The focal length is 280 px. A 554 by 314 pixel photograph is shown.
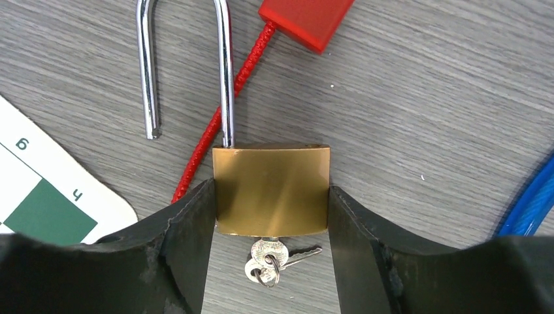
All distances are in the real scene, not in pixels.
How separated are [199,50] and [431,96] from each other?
11.9cm

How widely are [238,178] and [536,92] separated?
0.158 m

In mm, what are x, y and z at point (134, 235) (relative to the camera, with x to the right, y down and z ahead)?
(-40, 22, 78)

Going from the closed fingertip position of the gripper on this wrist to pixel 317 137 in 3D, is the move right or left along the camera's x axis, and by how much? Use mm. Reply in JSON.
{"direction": "right", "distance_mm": 24}

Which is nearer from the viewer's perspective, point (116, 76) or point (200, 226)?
point (200, 226)

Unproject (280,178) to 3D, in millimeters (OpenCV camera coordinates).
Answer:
(1, 10, 134)

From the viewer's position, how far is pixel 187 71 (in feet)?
0.461

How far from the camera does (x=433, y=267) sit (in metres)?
0.047

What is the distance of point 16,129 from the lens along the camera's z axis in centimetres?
14.5

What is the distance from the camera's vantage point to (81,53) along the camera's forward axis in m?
0.138

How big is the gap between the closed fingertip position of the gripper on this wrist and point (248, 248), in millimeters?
39

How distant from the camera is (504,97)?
0.474ft

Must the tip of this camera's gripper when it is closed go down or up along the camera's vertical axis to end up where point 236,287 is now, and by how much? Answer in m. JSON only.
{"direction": "down", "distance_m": 0.059}

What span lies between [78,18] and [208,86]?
0.069 metres

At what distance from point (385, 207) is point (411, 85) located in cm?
6.6

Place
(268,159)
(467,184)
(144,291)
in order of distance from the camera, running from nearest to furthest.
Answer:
(144,291) < (268,159) < (467,184)

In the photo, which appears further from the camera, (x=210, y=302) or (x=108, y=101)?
(x=210, y=302)

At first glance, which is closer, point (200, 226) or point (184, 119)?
point (200, 226)

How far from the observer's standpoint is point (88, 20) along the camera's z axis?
13.5 centimetres

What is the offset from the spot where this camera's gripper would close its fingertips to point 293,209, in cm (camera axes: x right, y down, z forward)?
(1.0, 0.8, -1.3)

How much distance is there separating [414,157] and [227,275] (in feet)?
0.408

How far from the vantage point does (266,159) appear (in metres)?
0.132

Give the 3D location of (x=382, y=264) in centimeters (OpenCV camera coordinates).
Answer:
(2.4, 2.5, 6.6)

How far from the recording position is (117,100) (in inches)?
5.63

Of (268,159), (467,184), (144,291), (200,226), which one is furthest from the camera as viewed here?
(467,184)

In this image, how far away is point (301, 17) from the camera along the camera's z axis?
120 millimetres

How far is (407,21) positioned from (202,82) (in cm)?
10.5
